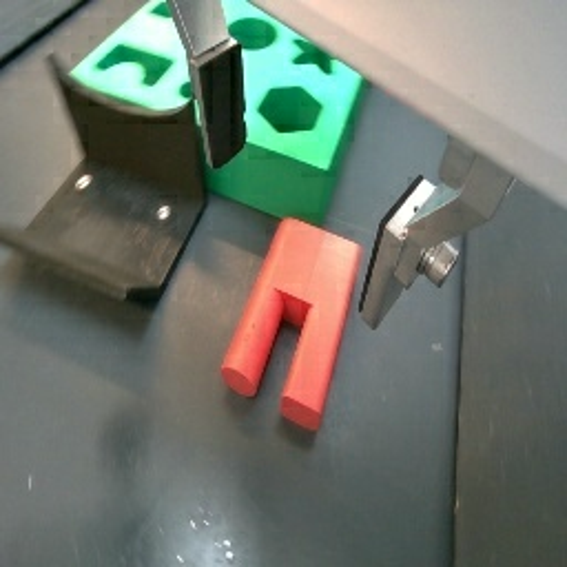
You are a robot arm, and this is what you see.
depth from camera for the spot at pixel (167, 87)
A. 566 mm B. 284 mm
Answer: B
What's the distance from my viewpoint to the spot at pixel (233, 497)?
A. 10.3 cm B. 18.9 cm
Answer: B
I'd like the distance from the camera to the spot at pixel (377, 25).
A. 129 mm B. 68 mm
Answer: B
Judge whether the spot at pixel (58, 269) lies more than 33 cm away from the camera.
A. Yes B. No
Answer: B
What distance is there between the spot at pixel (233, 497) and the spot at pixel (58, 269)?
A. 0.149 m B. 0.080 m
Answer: A
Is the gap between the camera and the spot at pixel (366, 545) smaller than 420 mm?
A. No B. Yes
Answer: B
